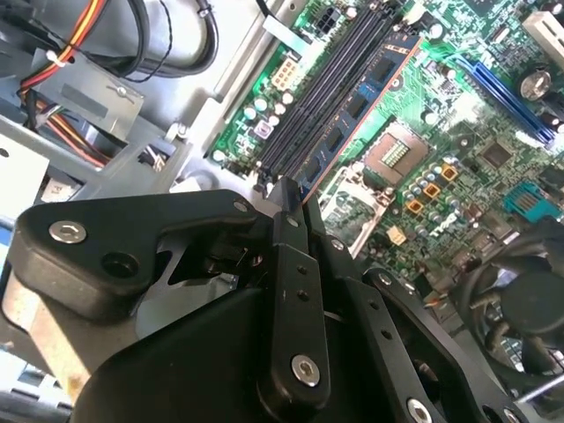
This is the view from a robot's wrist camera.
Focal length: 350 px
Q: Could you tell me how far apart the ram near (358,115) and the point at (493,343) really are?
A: 190 mm.
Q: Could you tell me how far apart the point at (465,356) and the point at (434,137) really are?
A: 210 mm.
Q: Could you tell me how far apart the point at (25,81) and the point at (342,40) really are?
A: 190 mm.
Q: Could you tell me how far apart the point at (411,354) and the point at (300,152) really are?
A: 188 mm.
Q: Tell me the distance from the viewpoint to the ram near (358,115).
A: 141 mm.
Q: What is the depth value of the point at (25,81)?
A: 194 mm.
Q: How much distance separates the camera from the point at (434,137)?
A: 266 mm.
